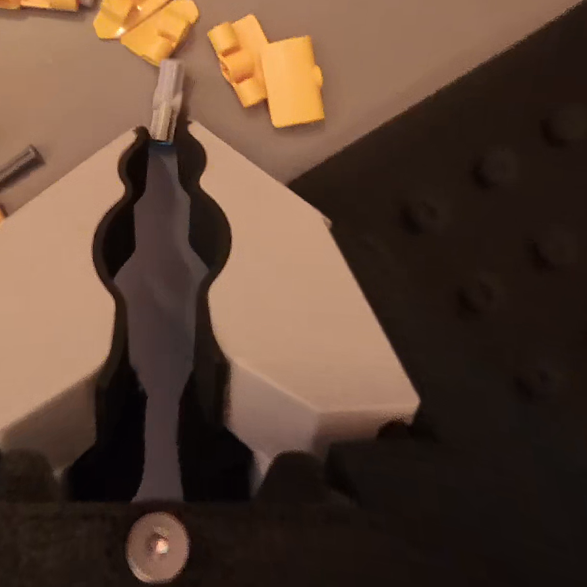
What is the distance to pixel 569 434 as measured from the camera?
0.159 metres

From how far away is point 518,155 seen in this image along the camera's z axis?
0.486 feet

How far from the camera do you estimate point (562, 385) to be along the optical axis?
156 mm

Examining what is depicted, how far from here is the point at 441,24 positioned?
15.8cm

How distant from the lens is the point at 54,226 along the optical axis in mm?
88

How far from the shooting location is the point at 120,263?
0.100 meters

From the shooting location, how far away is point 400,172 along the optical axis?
14.4 centimetres

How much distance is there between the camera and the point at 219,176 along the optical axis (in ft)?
0.350

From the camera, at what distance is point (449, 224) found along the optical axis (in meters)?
0.147
